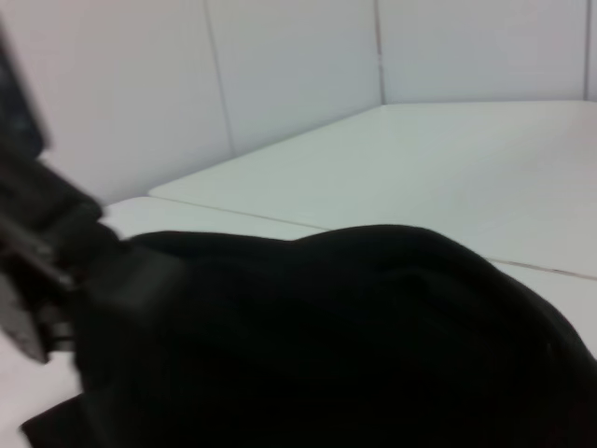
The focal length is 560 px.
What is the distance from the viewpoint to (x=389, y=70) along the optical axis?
1.163m

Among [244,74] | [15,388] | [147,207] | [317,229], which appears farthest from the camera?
[244,74]

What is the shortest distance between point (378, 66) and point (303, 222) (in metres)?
0.680

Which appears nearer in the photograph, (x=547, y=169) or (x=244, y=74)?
(x=547, y=169)

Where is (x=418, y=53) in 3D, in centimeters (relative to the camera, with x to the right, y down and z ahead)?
(22.1, -33.3, 110.3)

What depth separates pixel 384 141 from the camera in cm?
89.7

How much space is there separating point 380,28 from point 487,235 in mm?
766

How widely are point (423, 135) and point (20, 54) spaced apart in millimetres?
574

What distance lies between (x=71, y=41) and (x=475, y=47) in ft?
2.205

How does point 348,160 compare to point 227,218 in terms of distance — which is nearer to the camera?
point 227,218

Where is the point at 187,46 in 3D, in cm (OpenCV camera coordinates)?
(-17.8, -27.5, 87.2)

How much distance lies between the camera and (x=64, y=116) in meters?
0.767

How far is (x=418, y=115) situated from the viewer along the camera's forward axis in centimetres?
104.6

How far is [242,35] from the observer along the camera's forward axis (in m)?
0.936

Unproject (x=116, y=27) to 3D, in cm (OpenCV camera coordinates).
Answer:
(-26.0, -27.4, 79.0)

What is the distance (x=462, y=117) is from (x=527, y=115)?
0.107 m

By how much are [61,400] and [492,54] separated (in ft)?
2.963

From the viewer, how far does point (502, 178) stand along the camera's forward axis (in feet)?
2.063

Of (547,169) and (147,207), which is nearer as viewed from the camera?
(547,169)

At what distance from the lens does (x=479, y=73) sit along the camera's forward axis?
103.1cm

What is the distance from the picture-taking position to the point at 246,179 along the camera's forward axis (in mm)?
812

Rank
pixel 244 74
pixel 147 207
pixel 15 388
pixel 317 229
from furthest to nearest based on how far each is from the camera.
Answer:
1. pixel 244 74
2. pixel 147 207
3. pixel 317 229
4. pixel 15 388

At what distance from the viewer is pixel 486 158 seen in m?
0.715
